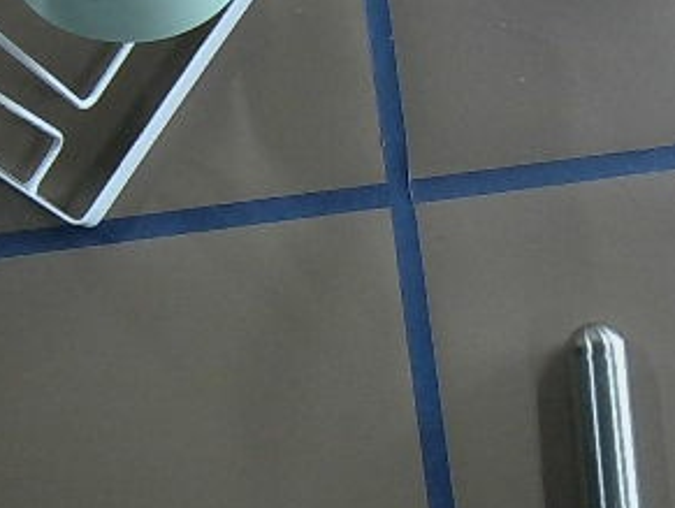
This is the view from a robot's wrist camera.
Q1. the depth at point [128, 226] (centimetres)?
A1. Depth: 43.7 cm.

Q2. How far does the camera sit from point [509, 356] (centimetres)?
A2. I'd estimate 41.7 cm.

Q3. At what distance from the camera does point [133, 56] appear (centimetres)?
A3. Roughly 44.2 cm from the viewpoint.

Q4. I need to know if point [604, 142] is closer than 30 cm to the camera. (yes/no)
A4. No

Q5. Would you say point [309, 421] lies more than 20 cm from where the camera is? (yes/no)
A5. Yes

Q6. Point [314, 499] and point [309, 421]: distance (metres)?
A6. Looks like 0.030 m.

